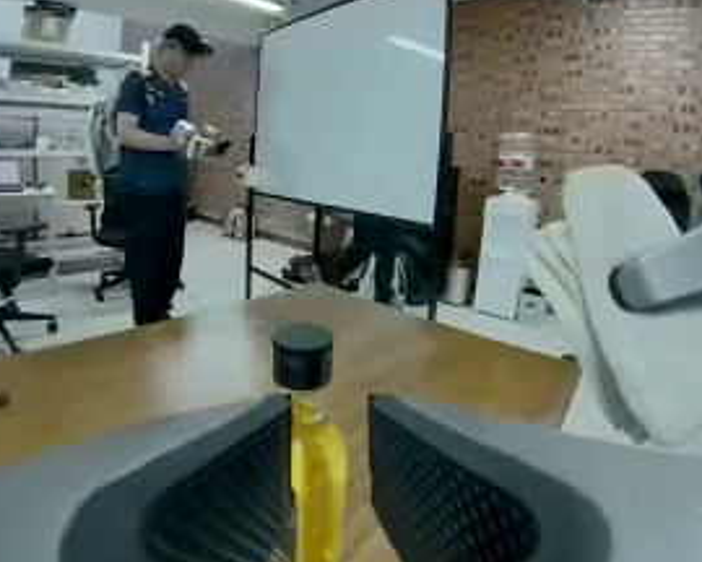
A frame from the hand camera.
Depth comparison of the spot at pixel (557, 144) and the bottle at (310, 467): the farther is the spot at pixel (557, 144).
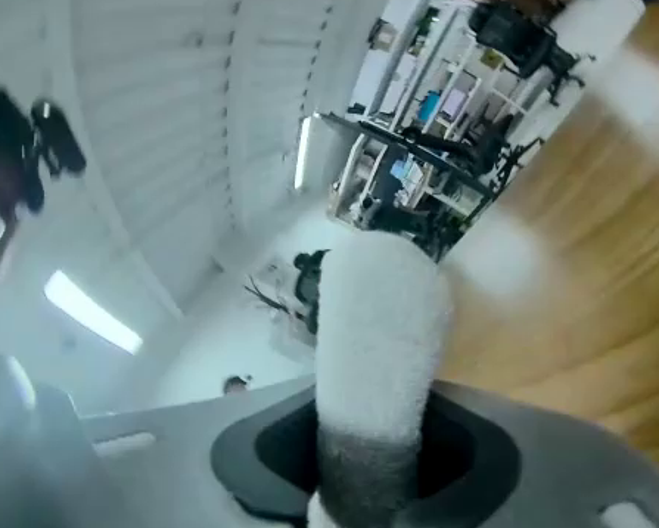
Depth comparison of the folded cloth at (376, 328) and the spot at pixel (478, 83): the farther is the spot at pixel (478, 83).
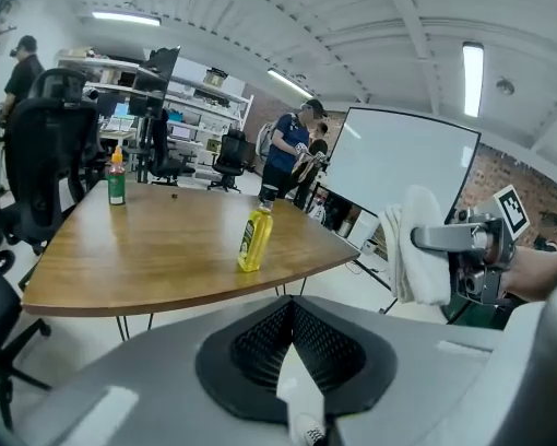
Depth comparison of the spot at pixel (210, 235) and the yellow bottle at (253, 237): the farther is the spot at pixel (210, 235).
